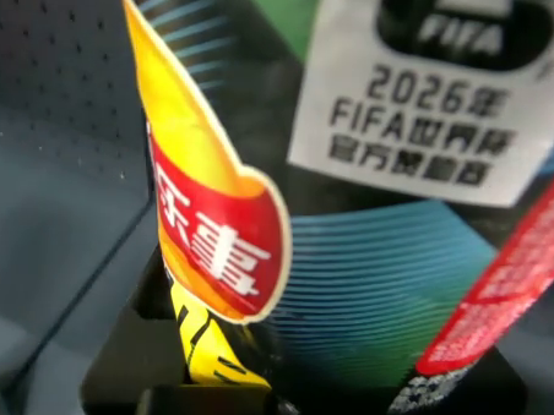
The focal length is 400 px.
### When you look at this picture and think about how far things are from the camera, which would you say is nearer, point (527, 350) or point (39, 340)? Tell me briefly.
Between point (527, 350) and point (39, 340), the one closer to the camera is point (39, 340).

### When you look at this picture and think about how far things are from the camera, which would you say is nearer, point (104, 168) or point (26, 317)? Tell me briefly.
Between point (104, 168) and point (26, 317), the one closer to the camera is point (26, 317).

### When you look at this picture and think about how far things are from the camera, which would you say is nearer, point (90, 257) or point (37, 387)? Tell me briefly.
Between point (90, 257) and point (37, 387), the one closer to the camera is point (37, 387).

